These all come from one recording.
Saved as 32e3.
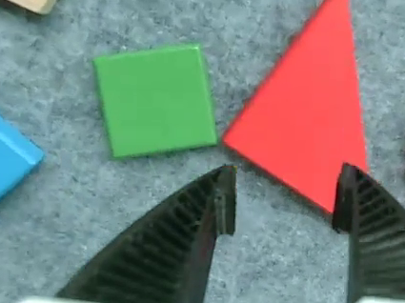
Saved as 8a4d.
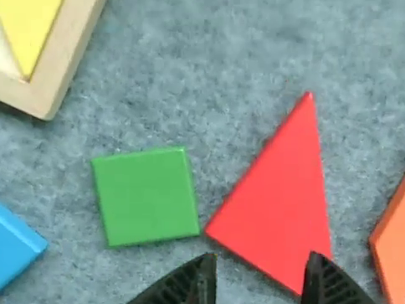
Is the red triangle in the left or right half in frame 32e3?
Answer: right
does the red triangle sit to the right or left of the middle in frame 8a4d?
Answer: right
